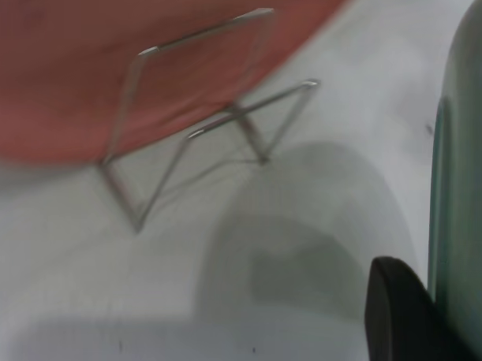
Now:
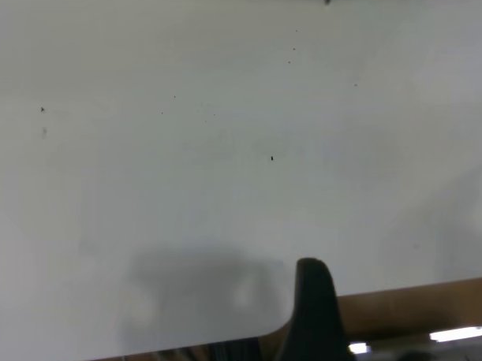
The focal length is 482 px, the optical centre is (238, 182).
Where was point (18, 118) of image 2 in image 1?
out of view
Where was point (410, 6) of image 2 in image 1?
[379, 12]
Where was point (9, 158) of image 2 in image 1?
out of view
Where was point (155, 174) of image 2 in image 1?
out of view
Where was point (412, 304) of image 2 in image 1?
out of view
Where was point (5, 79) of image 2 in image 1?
out of view
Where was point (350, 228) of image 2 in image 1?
out of view
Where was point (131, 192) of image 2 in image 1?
out of view
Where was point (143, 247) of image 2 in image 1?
out of view
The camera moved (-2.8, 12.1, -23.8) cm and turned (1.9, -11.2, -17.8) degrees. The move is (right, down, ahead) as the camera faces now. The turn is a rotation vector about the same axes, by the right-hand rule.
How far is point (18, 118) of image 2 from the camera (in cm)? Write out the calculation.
In image 1: out of view, so can't triangulate
Estimated depth ≈ 43.0 cm
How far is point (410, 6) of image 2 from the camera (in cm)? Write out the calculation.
In image 1: (379, 12)
Lens distortion: small
With the camera's turn undone = (379, 12) rotated by (-1.9, 11.2, 17.8) degrees = (534, 85)
Shift in x = 534 - 410 = 124 px
Pixels from centre = 534 - 238 = 296 px
Depth = (focal length * move right - pixels from centre * move ahead) / shift = (482 * (-2.8) - 296 * (-23.8)) / 124 = (-1349.6 - (-7044.8)) / 124 = 5695.2 / 124 = 45.9 cm
